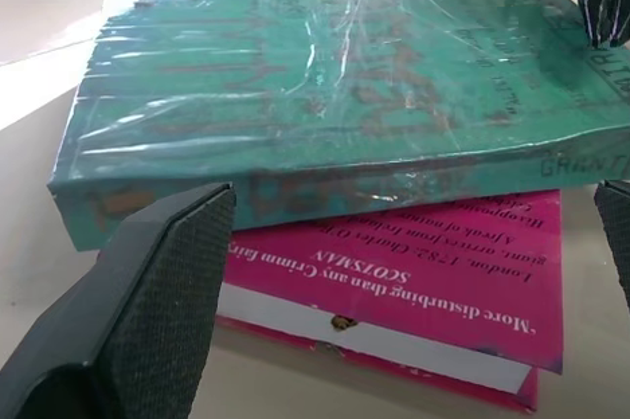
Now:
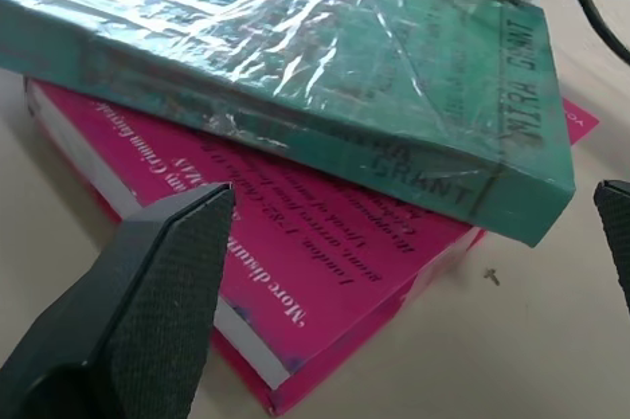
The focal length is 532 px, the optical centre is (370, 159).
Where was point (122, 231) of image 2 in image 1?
on the gripper
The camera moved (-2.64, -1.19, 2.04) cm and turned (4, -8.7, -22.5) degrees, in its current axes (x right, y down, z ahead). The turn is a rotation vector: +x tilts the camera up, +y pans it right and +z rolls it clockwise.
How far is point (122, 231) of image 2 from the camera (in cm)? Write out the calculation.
Match in image 1: it moves with the camera, so can't triangulate
Estimated depth ≈ 7.4 cm
